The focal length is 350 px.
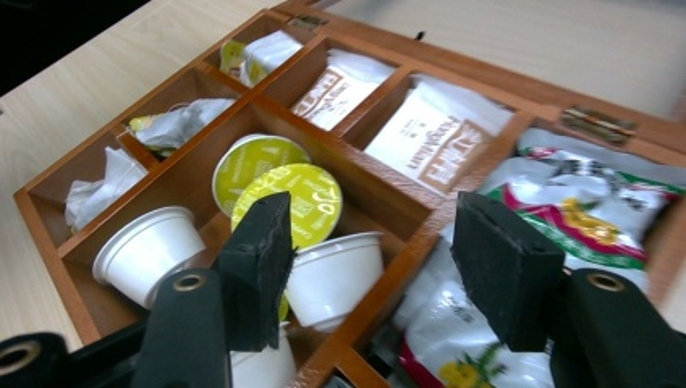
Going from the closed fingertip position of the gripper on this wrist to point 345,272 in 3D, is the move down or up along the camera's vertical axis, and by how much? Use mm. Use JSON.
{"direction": "down", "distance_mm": 24}

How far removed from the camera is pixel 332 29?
21.5 centimetres

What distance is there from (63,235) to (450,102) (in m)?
0.210

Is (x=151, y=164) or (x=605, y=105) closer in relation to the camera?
(x=605, y=105)

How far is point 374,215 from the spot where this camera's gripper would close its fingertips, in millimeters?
71

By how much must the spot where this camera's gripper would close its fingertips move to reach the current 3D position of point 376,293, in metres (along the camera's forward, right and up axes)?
(0.009, 0.003, -0.028)

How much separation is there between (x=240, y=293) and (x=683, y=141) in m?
0.163

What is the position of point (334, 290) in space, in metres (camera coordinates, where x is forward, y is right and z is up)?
(0.133, -0.003, -0.037)

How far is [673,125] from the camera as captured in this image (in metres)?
0.136

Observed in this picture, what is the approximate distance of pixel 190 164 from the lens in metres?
0.186

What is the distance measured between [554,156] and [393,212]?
71 millimetres

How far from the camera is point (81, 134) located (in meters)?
0.298

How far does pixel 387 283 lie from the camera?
0.123 metres

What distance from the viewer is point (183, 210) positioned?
0.182 metres

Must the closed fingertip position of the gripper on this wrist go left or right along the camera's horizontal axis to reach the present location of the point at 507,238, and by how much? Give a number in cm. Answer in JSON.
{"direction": "right", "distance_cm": 2.4}

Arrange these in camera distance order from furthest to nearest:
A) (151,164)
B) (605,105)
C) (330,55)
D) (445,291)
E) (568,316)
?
(330,55) → (151,164) → (605,105) → (445,291) → (568,316)

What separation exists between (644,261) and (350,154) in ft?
0.366

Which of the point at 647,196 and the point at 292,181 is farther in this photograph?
the point at 292,181

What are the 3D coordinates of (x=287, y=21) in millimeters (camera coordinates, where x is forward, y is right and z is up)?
(232, -36, 114)

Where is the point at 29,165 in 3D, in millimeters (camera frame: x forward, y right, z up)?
(289, -258, 23)

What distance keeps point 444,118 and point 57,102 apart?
0.366m

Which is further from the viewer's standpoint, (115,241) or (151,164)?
(151,164)

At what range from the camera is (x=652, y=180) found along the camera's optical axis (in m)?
0.128

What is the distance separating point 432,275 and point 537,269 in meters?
0.066

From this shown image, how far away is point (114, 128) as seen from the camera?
8.13 inches

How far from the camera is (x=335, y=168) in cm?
17.5

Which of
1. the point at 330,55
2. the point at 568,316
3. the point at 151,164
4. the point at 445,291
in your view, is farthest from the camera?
the point at 330,55
